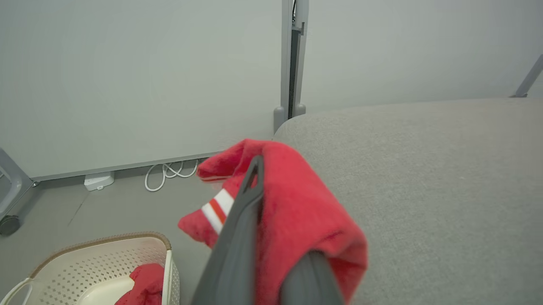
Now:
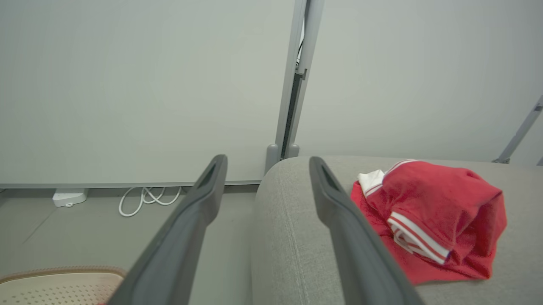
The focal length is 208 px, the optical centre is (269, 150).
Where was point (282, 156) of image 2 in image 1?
[289, 116]
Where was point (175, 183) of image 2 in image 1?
[192, 156]
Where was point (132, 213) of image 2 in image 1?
[157, 188]
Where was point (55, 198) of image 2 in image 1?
[86, 183]
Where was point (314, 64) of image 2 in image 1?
[311, 16]
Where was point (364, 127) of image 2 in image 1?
[370, 78]
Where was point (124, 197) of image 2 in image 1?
[148, 175]
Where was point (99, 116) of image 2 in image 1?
[109, 101]
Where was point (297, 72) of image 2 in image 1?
[294, 28]
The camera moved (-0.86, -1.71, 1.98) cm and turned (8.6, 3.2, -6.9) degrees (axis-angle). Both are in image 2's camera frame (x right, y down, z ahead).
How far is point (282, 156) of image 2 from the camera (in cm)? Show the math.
In image 1: (289, 116)
Lens distortion: small
Corrected for the turn = (289, 116) rotated by (-8.6, -3.2, 6.9) degrees = (279, 149)
Shift in y = 149 - 156 = -7 px, too small to triangulate
Depth by eye ≈ 78.5 cm
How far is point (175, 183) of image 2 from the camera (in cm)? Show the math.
In image 1: (192, 156)
Lens distortion: small
Corrected for the turn = (192, 156) rotated by (-8.6, -3.2, 6.9) degrees = (175, 178)
Shift in y = 178 - 183 = -5 px, too small to triangulate
Depth by eye ≈ 74.3 cm
